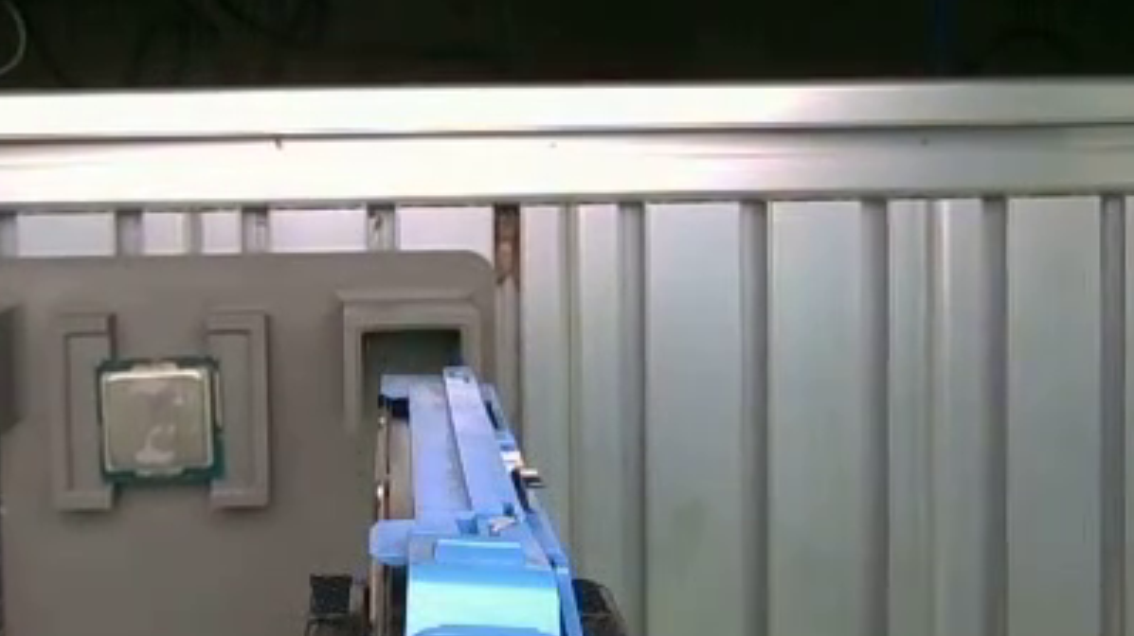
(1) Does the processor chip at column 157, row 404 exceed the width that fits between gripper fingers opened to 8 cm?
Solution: no
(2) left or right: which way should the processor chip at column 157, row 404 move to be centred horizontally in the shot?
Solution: right
